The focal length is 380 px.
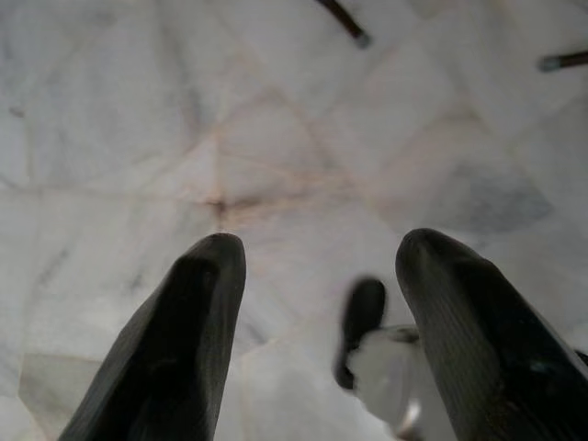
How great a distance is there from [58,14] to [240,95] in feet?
1.658

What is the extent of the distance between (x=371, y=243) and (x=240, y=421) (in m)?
0.405

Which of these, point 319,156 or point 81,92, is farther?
point 81,92

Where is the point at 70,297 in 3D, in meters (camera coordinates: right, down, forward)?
(-0.447, 0.148, 0.724)

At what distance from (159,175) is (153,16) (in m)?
0.387

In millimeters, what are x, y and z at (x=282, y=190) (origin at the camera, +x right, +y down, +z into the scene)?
(-29, -58, 703)

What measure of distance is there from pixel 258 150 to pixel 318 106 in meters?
0.145

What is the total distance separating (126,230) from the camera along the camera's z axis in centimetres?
72.7

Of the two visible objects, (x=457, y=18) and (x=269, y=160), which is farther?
(x=457, y=18)

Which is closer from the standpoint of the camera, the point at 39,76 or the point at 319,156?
the point at 319,156

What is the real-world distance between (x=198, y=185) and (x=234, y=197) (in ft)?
0.251

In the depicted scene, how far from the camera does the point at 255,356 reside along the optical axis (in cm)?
68.3

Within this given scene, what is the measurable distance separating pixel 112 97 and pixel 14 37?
297 millimetres

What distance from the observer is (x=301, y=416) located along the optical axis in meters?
0.669

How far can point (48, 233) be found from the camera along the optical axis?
0.745 meters

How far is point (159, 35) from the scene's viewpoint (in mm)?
818

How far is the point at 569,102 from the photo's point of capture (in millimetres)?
853

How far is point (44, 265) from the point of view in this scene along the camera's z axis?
0.736 m

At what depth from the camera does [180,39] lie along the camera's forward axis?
0.806 metres

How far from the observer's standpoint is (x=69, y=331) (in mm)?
719

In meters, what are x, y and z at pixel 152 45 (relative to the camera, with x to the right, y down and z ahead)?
(-0.323, -0.391, 0.816)
